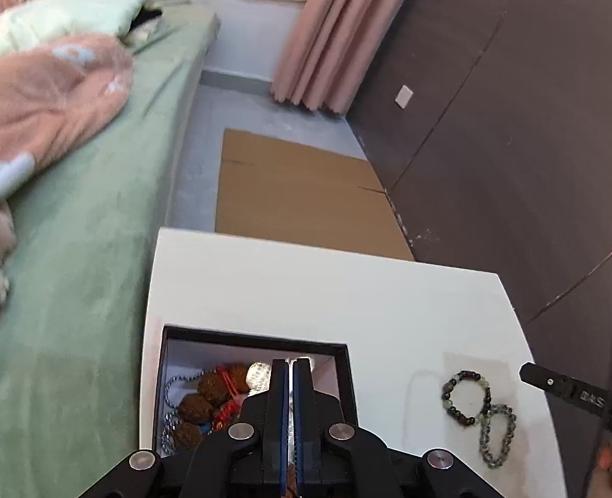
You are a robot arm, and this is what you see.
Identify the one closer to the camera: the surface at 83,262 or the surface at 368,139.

The surface at 83,262.

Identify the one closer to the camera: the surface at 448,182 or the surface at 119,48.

The surface at 119,48.

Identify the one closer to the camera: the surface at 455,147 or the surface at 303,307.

The surface at 303,307.

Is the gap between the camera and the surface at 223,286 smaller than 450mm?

Yes.

